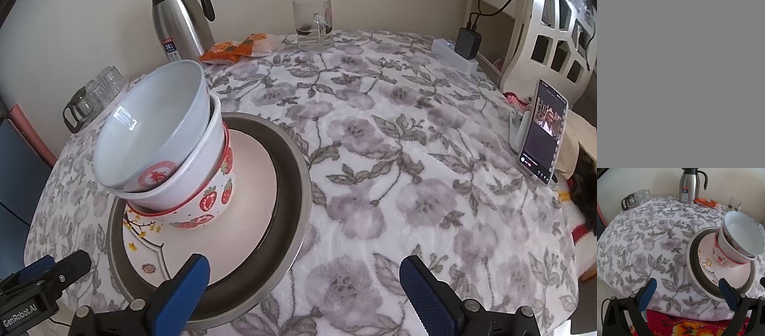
**what is distance between the steel pan located at <694, 250> and the bowls located at <739, 245>
Answer in cm.**
11.0

**what is distance between the surface at <662, 219> and the pink plate located at <732, 271>
Answer in cm.**
36.3

**what is distance between the surface at <728, 257> and the surface at <744, 200>
Answer in cm.**
64.5

**what is distance between the surface at <635, 286> and the surface at <741, 234>
Answer in cm.**
33.0

